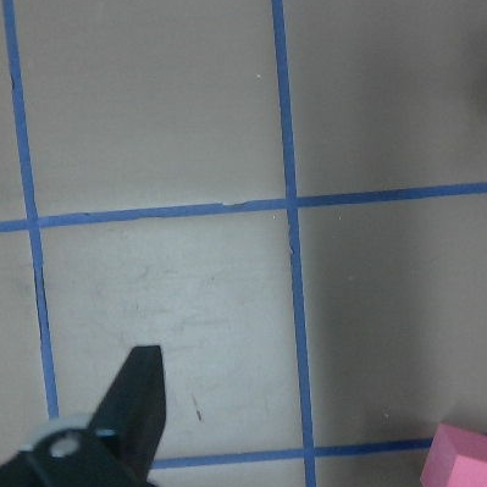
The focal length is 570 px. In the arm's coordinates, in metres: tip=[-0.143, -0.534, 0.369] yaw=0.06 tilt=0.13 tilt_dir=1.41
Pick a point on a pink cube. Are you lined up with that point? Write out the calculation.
Pink cube: at (471, 475)
Where the gripper would land: (303, 230)
Error right in the image ≈ 0.138 m
Error up in the image ≈ -0.206 m
Image right, in the arm's axes = (cos(yaw), sin(yaw)) = (cos(0.06), sin(0.06)) = (0.998, 0.060)
Image up, in the arm's axes = (-sin(yaw), cos(yaw)) = (-0.060, 0.998)
Move = error right * image right + error up * image up = 0.138 * (0.998, 0.060) + (-0.206) * (-0.060, 0.998) = (0.150, -0.197) m
Goal = tip + move = (-0.143, -0.534) + (0.150, -0.197) = (0.007, -0.731) m
Distance to move = sqrt(0.150^2 + (-0.197)^2) = 0.248 m
Lined up (within 0.02 m)? 0.248 >= 0.02, so no
